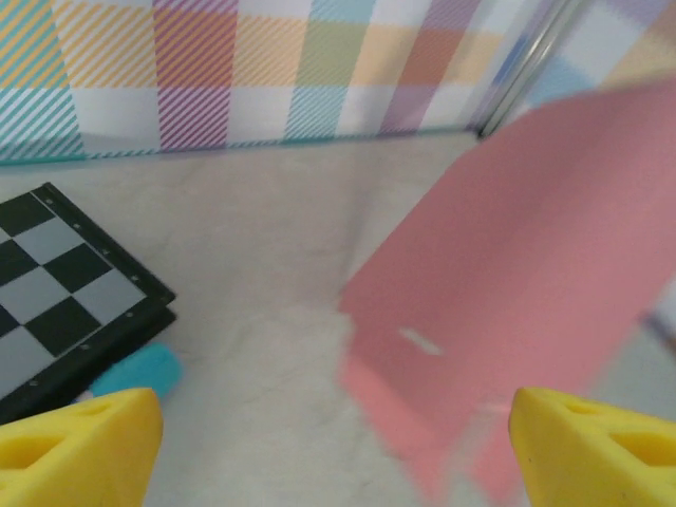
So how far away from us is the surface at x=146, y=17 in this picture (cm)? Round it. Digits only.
42
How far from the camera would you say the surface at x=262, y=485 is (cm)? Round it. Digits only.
33
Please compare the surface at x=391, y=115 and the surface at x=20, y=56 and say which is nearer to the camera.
surface at x=20, y=56
